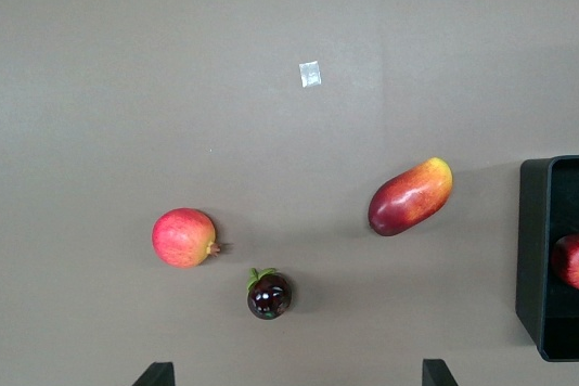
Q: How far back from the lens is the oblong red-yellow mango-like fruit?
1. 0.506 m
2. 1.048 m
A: 1
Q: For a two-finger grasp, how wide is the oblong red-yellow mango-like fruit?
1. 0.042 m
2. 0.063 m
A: 2
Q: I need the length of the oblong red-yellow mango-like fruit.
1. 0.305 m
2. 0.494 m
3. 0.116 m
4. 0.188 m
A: 3
